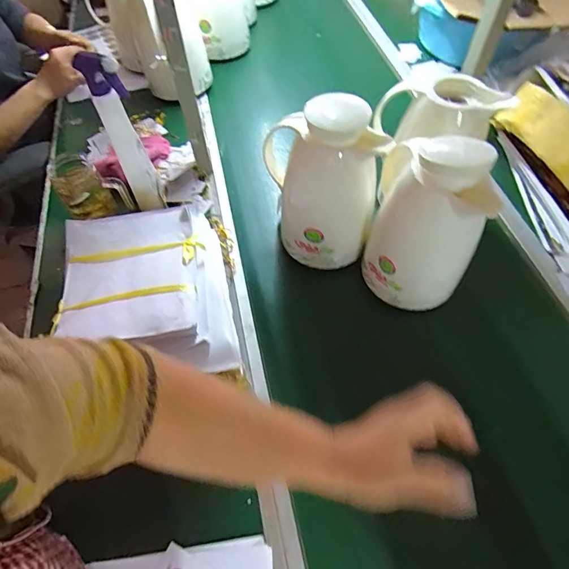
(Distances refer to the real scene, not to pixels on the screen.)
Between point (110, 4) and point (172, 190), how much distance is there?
0.602 metres

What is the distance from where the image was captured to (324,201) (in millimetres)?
602

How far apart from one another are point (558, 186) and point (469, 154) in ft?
1.336

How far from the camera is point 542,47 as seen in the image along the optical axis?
0.887 meters

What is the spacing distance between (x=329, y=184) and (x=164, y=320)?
0.305m

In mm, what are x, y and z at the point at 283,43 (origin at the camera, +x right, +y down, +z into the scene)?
(-3, -784, 1273)

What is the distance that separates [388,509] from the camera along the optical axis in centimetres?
31.4

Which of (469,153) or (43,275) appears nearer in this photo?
(469,153)

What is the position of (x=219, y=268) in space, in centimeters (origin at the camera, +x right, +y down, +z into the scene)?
(-10.7, -2.6, 64.5)

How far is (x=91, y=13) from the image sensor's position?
1106mm

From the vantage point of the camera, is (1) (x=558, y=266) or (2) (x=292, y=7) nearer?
(1) (x=558, y=266)

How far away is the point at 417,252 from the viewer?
22.47 inches

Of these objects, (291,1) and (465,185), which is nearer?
(465,185)

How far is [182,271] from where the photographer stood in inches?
22.28

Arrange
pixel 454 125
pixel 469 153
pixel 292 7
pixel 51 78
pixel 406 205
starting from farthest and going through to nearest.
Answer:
1. pixel 292 7
2. pixel 51 78
3. pixel 454 125
4. pixel 406 205
5. pixel 469 153

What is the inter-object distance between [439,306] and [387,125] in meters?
0.335

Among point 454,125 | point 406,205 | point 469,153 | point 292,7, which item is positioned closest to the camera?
point 469,153

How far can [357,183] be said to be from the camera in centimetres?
57.4

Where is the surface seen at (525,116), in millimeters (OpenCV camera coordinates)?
(448, -312, 729)

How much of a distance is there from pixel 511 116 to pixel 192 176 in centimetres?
64.2

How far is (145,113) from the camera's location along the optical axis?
962mm

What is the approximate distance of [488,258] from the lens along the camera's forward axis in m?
0.617

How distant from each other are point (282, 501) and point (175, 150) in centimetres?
72.3
